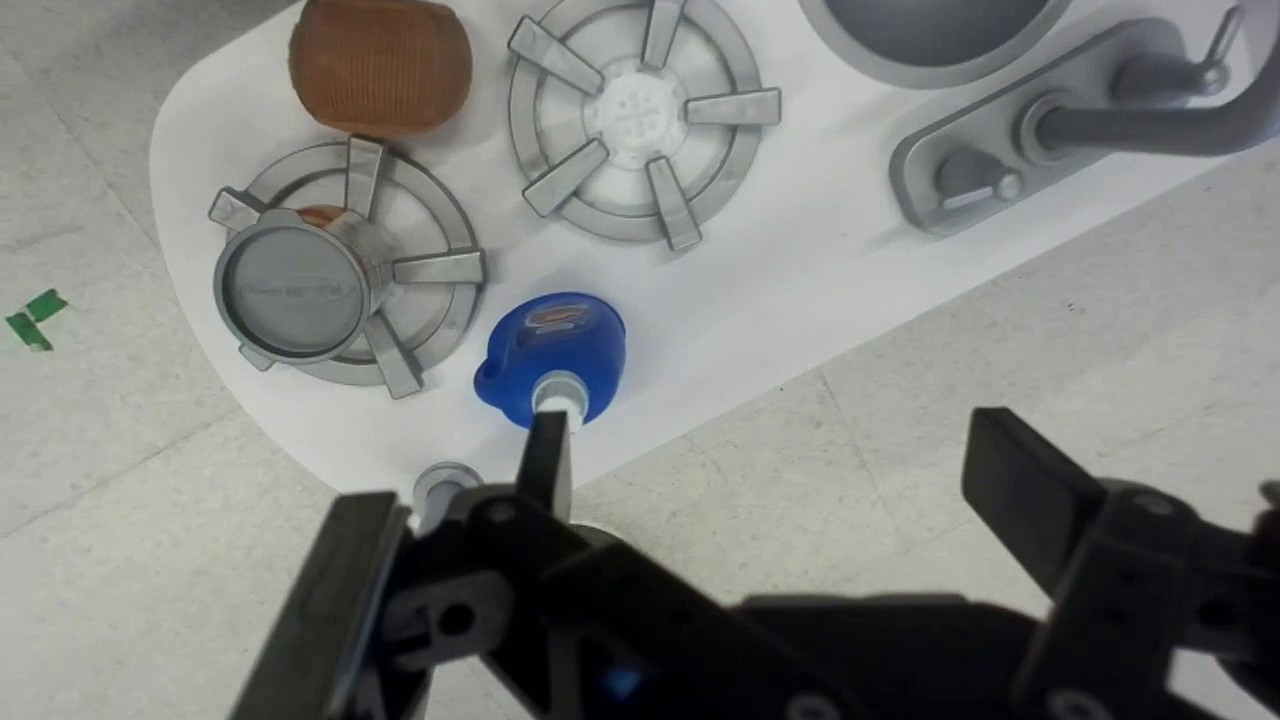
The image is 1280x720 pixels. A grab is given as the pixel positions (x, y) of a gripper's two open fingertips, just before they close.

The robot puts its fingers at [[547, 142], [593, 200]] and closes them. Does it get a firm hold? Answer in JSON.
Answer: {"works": true}

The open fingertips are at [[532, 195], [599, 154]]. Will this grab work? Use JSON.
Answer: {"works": false, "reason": "too_narrow"}

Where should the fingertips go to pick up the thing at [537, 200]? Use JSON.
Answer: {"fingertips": [[544, 143], [591, 203]]}

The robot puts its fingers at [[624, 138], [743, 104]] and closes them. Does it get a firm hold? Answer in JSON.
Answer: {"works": false, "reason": "misses"}

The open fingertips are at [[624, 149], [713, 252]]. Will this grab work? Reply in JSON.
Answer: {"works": true}

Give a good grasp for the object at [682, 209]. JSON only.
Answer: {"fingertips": [[636, 211], [705, 188]]}

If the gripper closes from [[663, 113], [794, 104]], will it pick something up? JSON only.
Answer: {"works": true}

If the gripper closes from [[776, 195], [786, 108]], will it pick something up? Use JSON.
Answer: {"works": false, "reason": "finger_hits_object"}

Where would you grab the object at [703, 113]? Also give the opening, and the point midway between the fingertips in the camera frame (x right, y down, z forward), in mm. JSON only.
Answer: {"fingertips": [[729, 69], [729, 145]], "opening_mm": 37, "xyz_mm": [46, -130, 376]}

